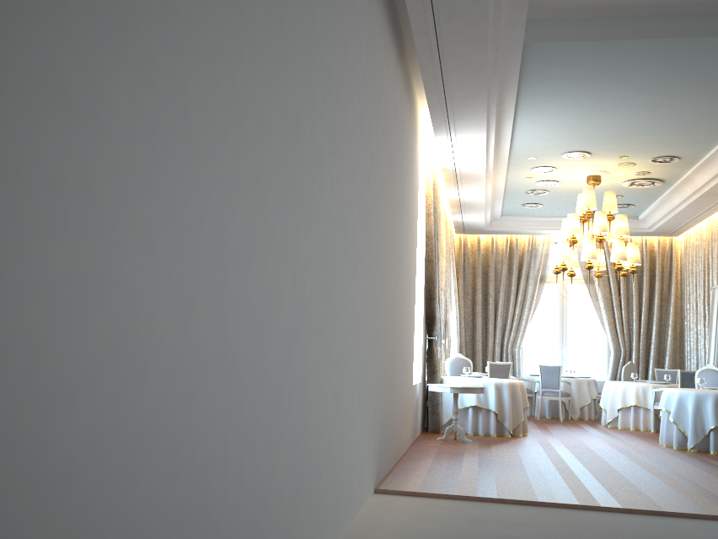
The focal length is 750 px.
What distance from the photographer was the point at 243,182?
2.80m

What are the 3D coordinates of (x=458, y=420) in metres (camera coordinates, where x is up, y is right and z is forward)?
(-2.29, 1.51, 11.43)

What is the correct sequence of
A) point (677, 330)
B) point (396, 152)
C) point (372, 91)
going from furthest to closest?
1. point (677, 330)
2. point (396, 152)
3. point (372, 91)

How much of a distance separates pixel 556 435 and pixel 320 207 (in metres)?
8.98

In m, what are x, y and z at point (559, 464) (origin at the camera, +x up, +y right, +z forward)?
(-2.21, 2.28, 8.60)

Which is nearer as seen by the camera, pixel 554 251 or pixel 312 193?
pixel 312 193

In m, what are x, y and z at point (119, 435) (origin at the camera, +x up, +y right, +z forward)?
(-0.42, -0.60, 1.87)

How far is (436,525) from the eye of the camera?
5.38 meters

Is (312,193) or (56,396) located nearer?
(56,396)

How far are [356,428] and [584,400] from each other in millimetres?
11123

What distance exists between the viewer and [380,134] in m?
6.41

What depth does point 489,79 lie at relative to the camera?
26.2 feet

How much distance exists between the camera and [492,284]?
17550 mm

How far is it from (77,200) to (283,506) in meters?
2.24

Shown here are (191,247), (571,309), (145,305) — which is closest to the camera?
(145,305)

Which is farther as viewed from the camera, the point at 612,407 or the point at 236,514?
the point at 612,407

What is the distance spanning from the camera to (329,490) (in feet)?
14.9

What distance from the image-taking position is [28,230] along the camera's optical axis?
1468mm

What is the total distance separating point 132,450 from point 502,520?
14.1 feet

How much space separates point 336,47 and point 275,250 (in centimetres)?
176

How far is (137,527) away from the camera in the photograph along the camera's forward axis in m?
1.99

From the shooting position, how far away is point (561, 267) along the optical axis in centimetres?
1227

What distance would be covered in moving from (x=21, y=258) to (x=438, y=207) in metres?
10.9
